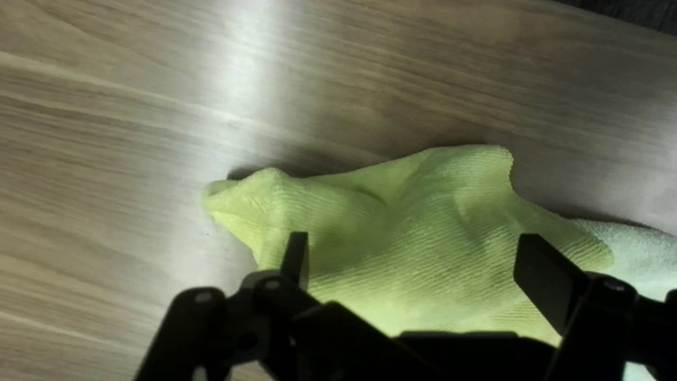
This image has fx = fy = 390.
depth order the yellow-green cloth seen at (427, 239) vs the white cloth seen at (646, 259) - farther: the white cloth
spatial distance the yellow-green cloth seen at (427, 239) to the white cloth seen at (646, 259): 14.2 centimeters
